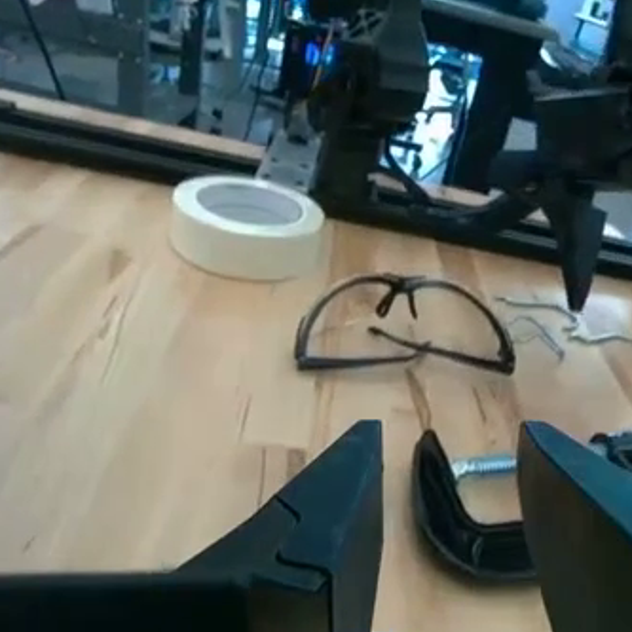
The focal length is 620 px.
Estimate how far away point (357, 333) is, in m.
0.43
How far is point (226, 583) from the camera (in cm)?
3.5
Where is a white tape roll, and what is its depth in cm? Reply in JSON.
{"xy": [245, 232], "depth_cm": 43.6}
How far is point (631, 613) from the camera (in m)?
0.07
